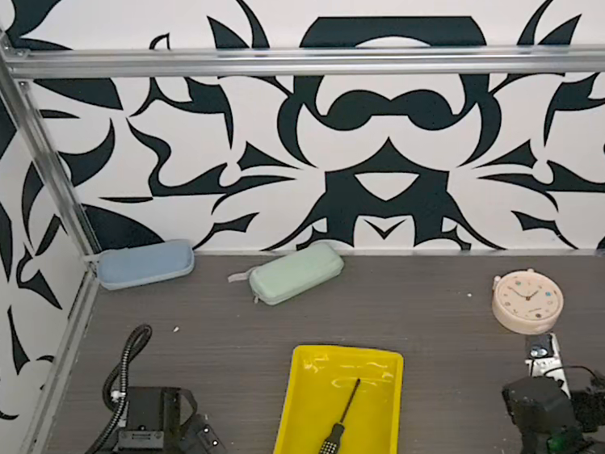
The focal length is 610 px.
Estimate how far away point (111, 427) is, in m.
0.683
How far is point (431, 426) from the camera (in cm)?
93.2
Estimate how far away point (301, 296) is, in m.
1.167
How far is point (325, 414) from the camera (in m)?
1.004
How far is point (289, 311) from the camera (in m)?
1.158
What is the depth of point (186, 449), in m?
0.803
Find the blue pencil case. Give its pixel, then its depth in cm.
(123, 268), 118.8 cm
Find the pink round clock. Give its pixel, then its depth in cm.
(526, 301), 112.3 cm
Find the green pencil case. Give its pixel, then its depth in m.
(279, 280), 1.167 m
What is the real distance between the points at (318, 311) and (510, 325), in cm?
35.8
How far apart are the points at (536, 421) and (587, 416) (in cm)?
14.9
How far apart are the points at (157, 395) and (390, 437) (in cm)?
35.8
